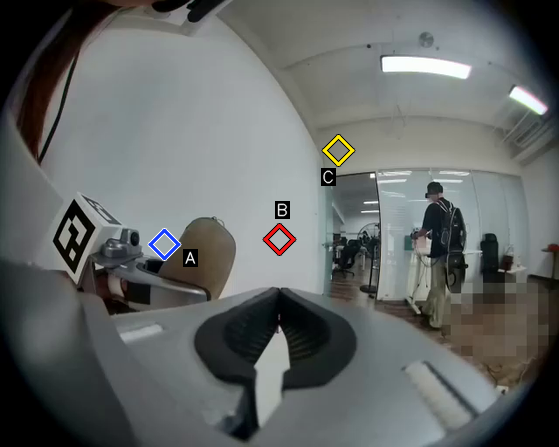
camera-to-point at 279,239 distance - 0.911 m
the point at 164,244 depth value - 0.321 m
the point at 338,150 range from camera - 2.657 m
